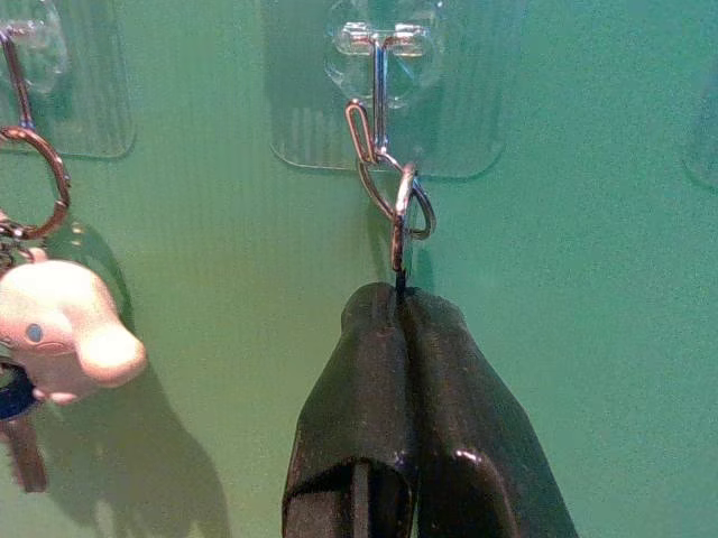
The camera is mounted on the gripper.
> What's the z-distance of the pale charm at (62, 330) from the camera?
Options: 24.1 centimeters | 12.4 centimeters
12.4 centimeters
> What's the z-distance of the spot at pixel (131, 52) from the camera?
Options: 11.2 centimeters | 2.8 centimeters | 22.2 centimeters | 5.6 centimeters
11.2 centimeters
> What's the z-distance of the spot at pixel (697, 278) from the camera?
Options: 11.0 centimeters | 17.0 centimeters
11.0 centimeters
> What's the z-distance of the spot at pixel (353, 18) from the camera?
Options: 19.3 centimeters | 71.9 centimeters | 10.0 centimeters | 37.2 centimeters
10.0 centimeters
> What's the z-distance of the spot at pixel (616, 492) from the camera?
Options: 13.9 centimeters | 6.4 centimeters | 30.2 centimeters | 65.7 centimeters
13.9 centimeters
> What's the z-distance of the spot at pixel (662, 444) from the camera?
Options: 13.0 centimeters | 24.2 centimeters
13.0 centimeters
> Is the spot at pixel (183, 443) farther from the camera than the spot at pixel (264, 26), or is it the other way around?
Options: the spot at pixel (183, 443) | the spot at pixel (264, 26)
the spot at pixel (183, 443)
